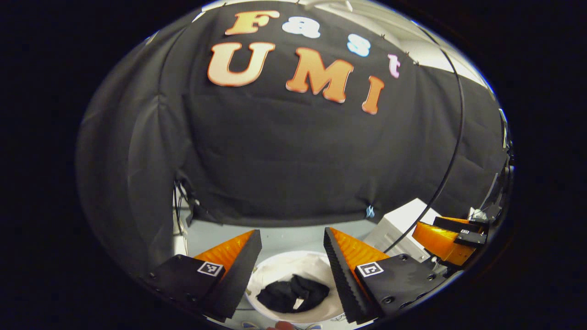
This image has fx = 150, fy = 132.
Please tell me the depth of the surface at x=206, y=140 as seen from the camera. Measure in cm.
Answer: It's about 61.5 cm away.
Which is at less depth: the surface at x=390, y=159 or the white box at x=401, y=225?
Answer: The white box at x=401, y=225 is the nearer one.
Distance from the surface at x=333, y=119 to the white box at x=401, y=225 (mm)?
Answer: About 651 mm apart.
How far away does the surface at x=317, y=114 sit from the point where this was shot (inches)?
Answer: 24.5 in, roughly.
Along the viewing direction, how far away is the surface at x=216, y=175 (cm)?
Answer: Its depth is about 73.7 cm.
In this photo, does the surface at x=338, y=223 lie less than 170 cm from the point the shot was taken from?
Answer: Yep.
